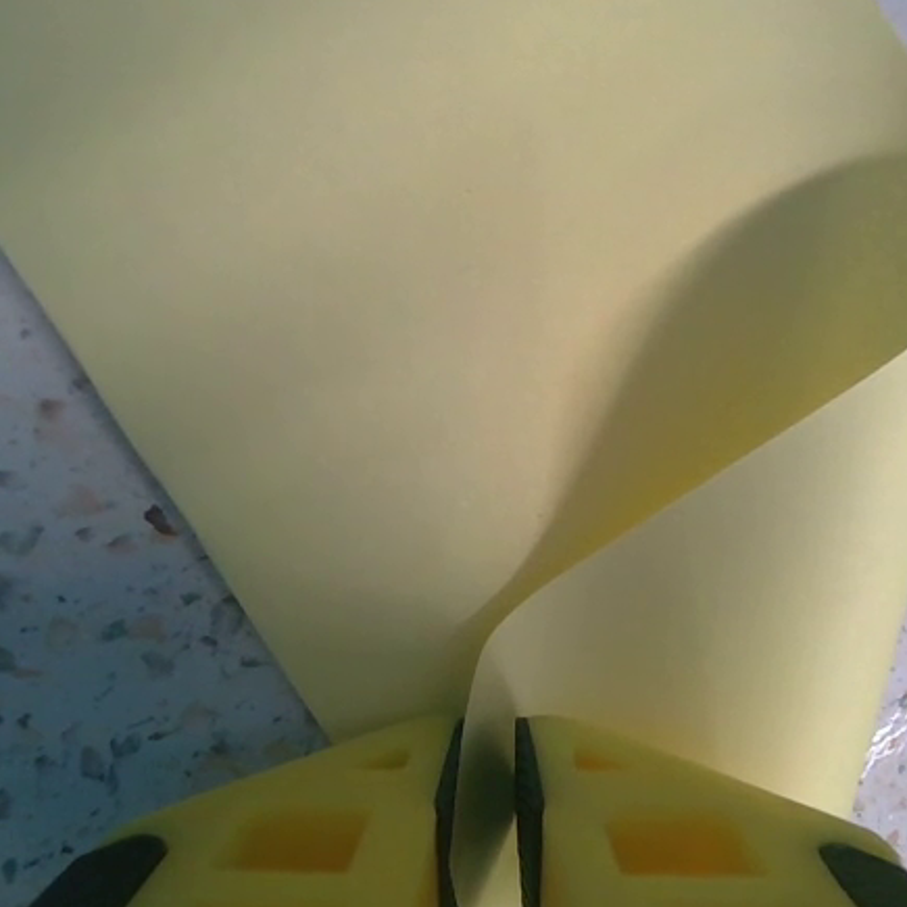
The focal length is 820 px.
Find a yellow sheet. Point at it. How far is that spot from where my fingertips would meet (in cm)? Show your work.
Where the fingertips would meet: at (490, 753), depth ≈ 9.3 cm
Yellow sheet: at (524, 301), depth ≈ 8.9 cm
Forward = object depth - fingertip depth = 8.9 - 9.3 = -0.4 cm
Right of the fingertips ≈ 0.4 cm
Down from the fingertips ≈ -5.1 cm
Distance = √(forward² + right² + down²) = √((-0.4)² + 0.4² + (-5.1)²) = 5.1 cm
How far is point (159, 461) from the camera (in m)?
0.081
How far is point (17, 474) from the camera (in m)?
0.078
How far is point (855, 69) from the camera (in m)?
0.097
